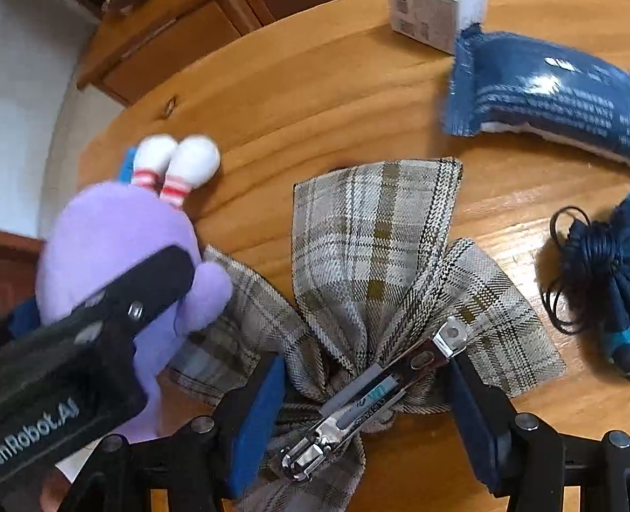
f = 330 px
Query: Compute the norm of the vector from the spot at pixel (460, 364) to the spot at pixel (562, 295). Report lengths in cm.
Result: Best guess: 5.3 cm.
Query: Is the spot at pixel (408, 67) or the spot at pixel (562, 295) the nearer one?
Result: The closer one is the spot at pixel (562, 295).
Query: the depth at the spot at pixel (417, 465) in cm?
Result: I'd estimate 10.8 cm.
